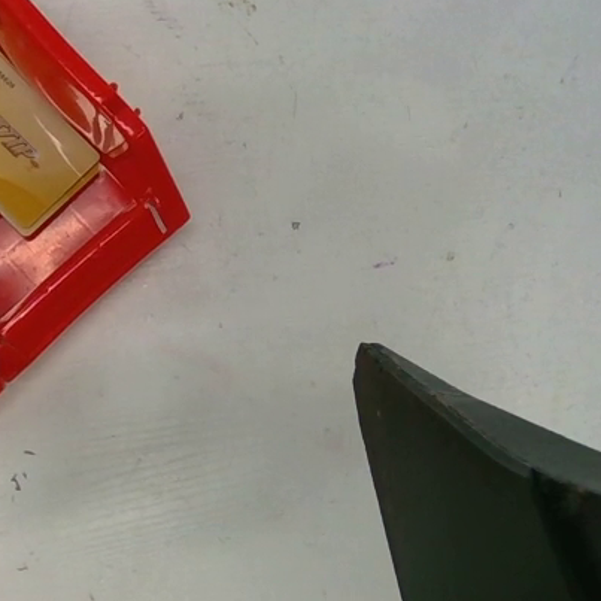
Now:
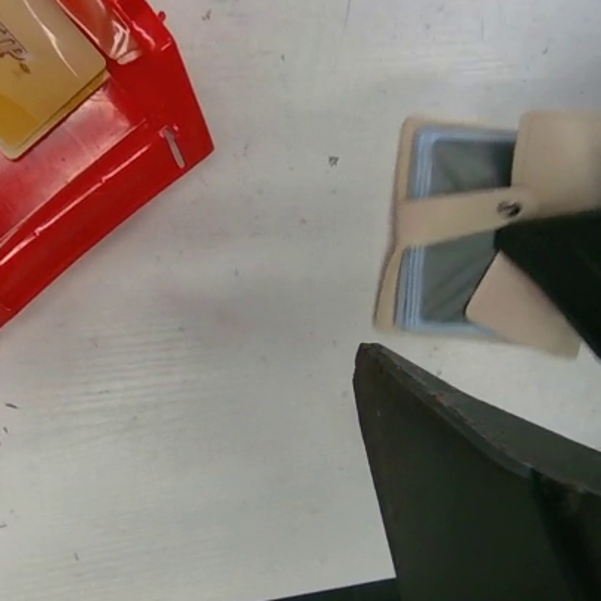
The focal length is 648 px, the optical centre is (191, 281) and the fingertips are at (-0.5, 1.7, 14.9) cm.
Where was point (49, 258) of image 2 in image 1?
[58, 313]
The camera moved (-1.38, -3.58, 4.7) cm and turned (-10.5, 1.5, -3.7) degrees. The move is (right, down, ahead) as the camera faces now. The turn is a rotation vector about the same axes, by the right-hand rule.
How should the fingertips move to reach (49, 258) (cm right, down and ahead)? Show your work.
Same point in image 1: (58, 313)
Lens distortion: small
With the camera's turn undone = (58, 313) rotated by (10.5, -1.5, 3.7) degrees = (41, 184)
Disparity in y = 184 - 258 = -74 px
Pixels from centre = 184 - 281 = -97 px
Depth = (focal length × move down - pixels from centre × move ahead) / disparity = (648 × (-3.58) - (-97) × 4.7) / (-74) = (-2319.84 - (-455.9)) / (-74) = -1863.94 / (-74) = 25.2 cm
Right of the camera = (x - centre x) × depth / focal length = (49 - 191) × 25.2 / 648 = -5.5 cm
Down from the camera = (y - centre y) × depth / focal length = (258 - 281) × 25.2 / 648 = -0.9 cm
From the fingertips = (right, down, depth) - fingertips = (-5.5, -0.9, 25.2) - (-0.5, 1.7, 14.9) = (-5.0, -2.6, 10.3) cm
Is that point where the fingertips would close? no
